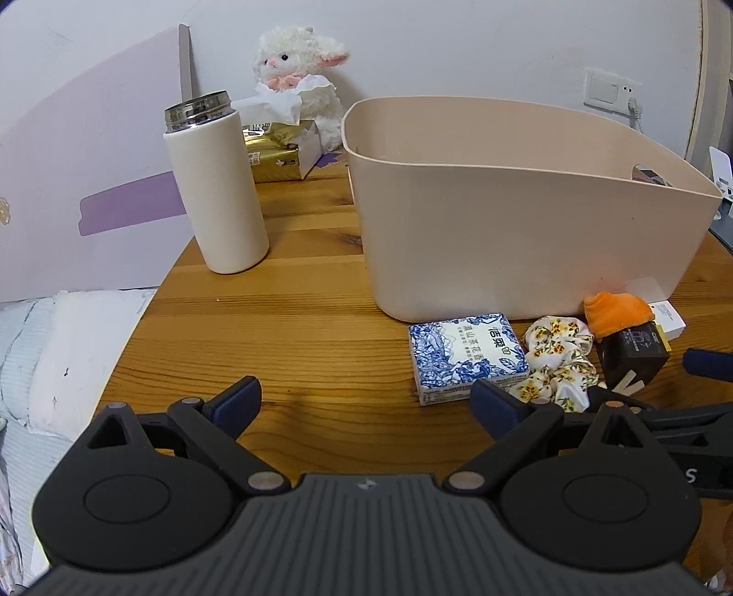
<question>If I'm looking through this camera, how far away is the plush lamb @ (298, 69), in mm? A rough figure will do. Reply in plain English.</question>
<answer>The camera is 413 mm from the plush lamb @ (298, 69).</answer>
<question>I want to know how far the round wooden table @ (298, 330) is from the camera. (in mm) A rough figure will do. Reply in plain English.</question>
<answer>Estimated at 226 mm.</answer>
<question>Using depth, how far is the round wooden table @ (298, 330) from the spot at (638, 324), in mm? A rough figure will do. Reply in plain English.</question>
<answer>approx 219 mm</answer>
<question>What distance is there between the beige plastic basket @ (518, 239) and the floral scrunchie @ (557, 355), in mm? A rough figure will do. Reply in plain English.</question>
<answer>My estimate is 69 mm.</answer>
